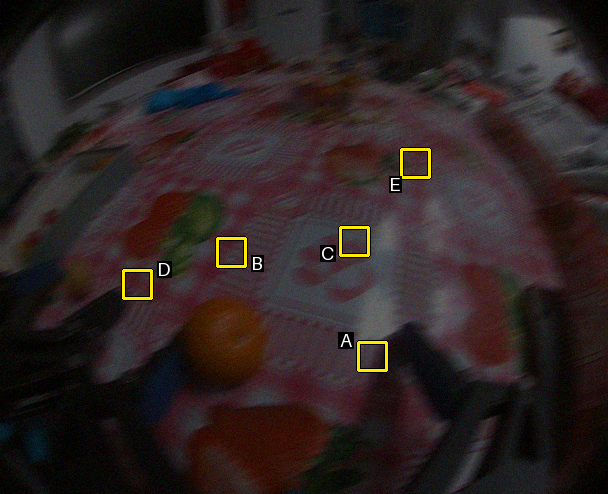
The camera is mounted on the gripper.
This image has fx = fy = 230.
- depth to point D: 13.0 centimetres
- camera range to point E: 20.8 centimetres
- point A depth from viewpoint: 10.5 centimetres
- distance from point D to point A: 15.0 centimetres
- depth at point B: 14.3 centimetres
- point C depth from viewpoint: 14.7 centimetres
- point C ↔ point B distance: 7.9 centimetres
